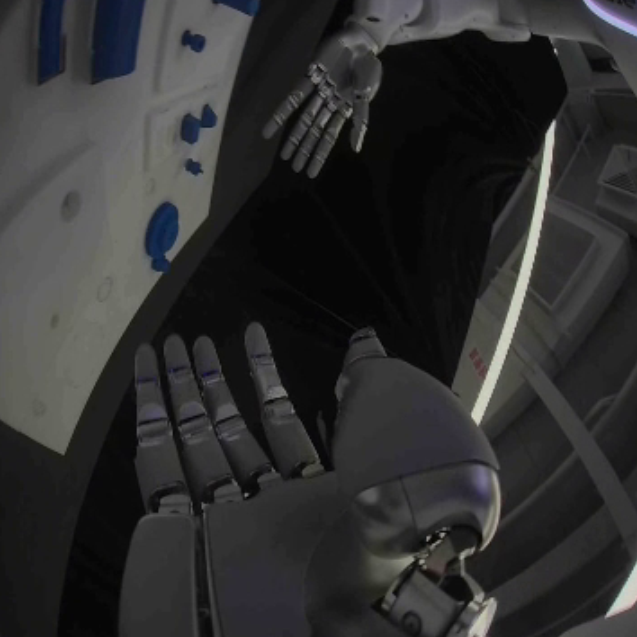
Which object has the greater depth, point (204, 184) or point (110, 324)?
point (204, 184)

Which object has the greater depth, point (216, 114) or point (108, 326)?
point (216, 114)

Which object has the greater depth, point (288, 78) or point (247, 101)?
point (288, 78)

